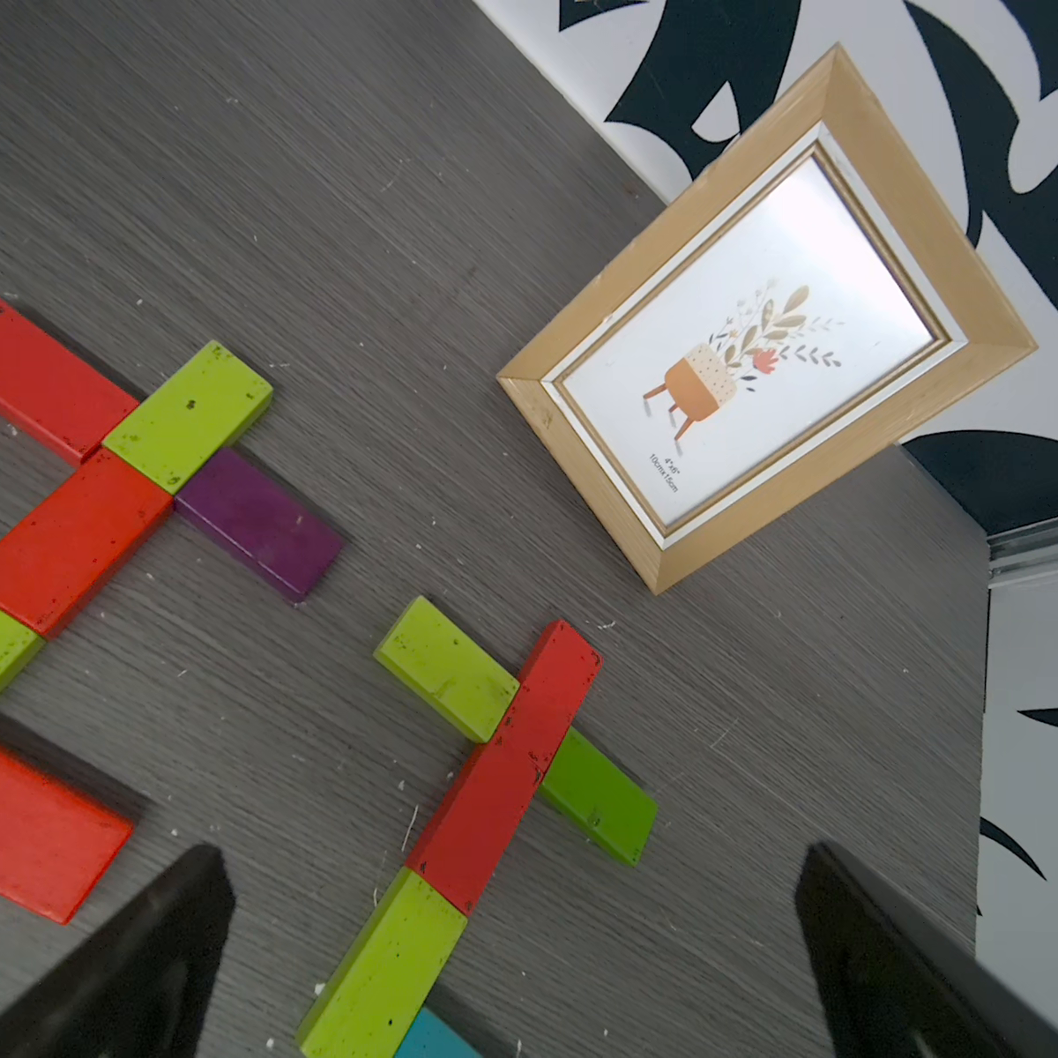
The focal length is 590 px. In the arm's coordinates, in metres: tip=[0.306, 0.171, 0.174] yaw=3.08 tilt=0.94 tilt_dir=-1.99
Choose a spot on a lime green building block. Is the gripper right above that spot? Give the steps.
Lime green building block: pixel (359, 1019)
Spot straight below the gripper: (347, 829)
Error right in the image ~ 0.008 m
Error up in the image ~ -0.055 m
Image right, in the arm's axes = (cos(yaw), sin(yaw)) = (cos(3.08), sin(3.08)) = (-0.998, 0.062)
Image up, in the arm's axes = (-sin(yaw), cos(yaw)) = (-0.062, -0.998)
Move = error right * image right + error up * image up = 0.008 * (-0.998, 0.062) + (-0.055) * (-0.062, -0.998) = (-0.005, 0.055) m
Goal = tip + move = (0.306, 0.171) + (-0.005, 0.055) = (0.301, 0.226) m
Distance to move = sqrt((-0.005)**2 + 0.055**2) = 0.055 m
Lined up (within 0.02 m)? 0.055 >= 0.02, so no
